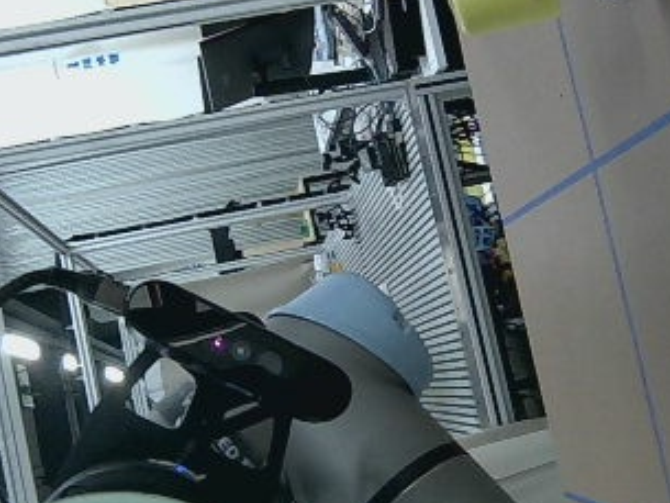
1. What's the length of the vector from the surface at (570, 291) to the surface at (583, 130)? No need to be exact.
0.23 meters
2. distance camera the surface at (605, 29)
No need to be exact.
0.99 meters
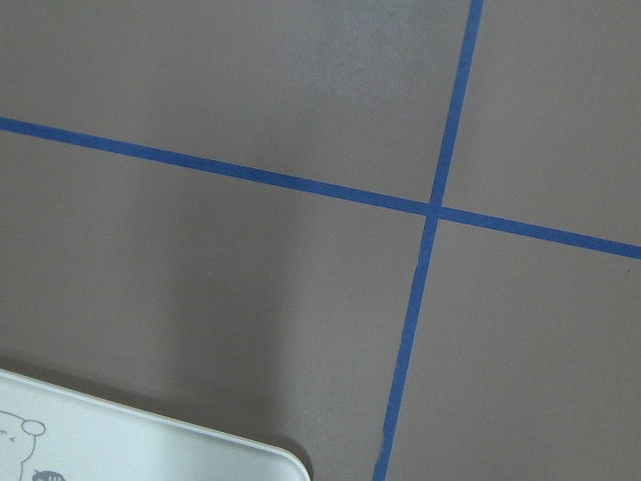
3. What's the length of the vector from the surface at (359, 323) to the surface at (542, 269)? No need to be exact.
0.15 meters
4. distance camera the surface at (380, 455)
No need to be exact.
0.37 meters
